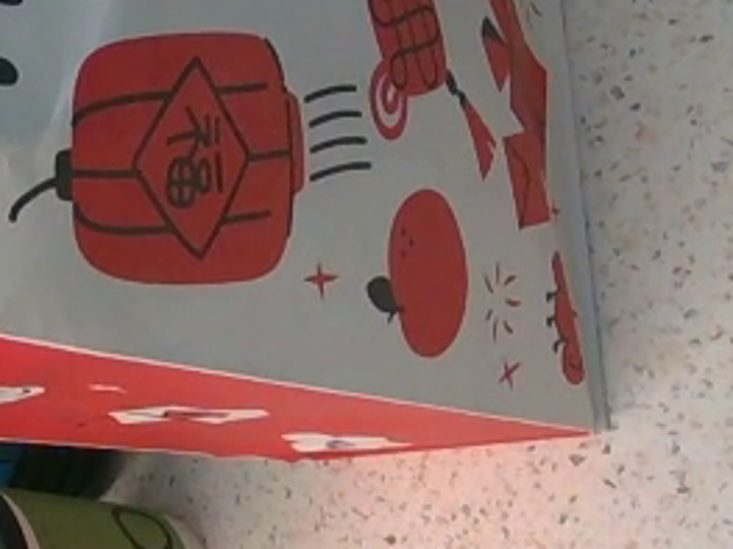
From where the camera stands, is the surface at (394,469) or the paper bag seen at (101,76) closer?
paper bag seen at (101,76)
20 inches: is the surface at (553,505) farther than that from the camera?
Nope.
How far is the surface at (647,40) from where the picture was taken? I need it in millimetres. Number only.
358
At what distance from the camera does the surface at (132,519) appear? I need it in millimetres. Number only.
394
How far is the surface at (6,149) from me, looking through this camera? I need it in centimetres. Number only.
15.7
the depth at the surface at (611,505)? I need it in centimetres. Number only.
33.9
